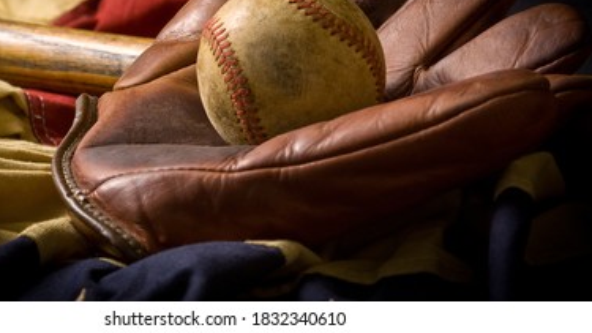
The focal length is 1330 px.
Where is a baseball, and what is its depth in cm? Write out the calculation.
Position in the image: (286, 59)
Endpoints: (198, 84), (376, 33)
Apparent size = √((376 - 198)² + (84 - 33)²) = 185 px
Physical size ≈ 7.3 cm
Depth = focal length · physical size / apparent size = 1330 · 7.3 / 185 = 52.5 cm
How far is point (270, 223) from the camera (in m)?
0.499
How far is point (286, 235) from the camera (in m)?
0.502
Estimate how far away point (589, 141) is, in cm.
52.3
